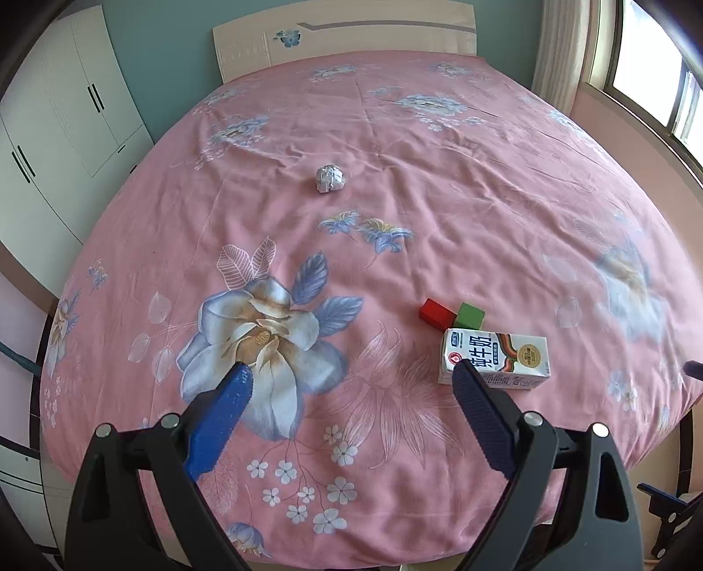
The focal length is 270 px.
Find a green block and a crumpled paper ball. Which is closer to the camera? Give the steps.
Green block: pixel (471, 316), depth ≈ 27.1 cm
Crumpled paper ball: pixel (330, 177), depth ≈ 41.3 cm
Compare the depths: 27.1 < 41.3
Answer: green block
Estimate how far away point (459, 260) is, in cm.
33.9
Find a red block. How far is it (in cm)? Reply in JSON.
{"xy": [434, 313], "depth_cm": 28.9}
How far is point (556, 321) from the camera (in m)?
0.28
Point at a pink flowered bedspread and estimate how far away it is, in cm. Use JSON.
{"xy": [439, 197], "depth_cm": 40.6}
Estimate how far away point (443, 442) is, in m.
0.22
